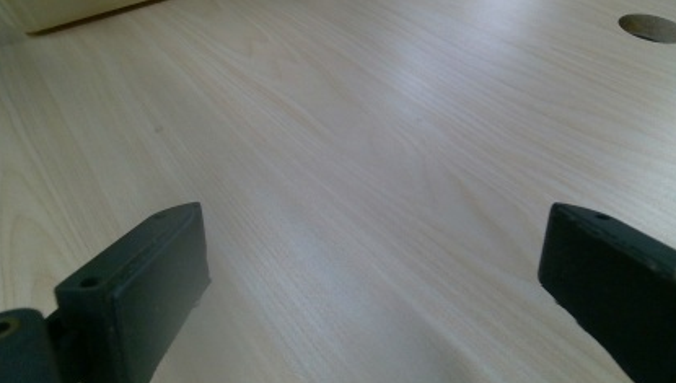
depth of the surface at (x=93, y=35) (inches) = 11.5
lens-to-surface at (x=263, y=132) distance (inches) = 8.5
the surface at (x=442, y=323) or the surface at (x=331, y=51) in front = surface at (x=442, y=323)
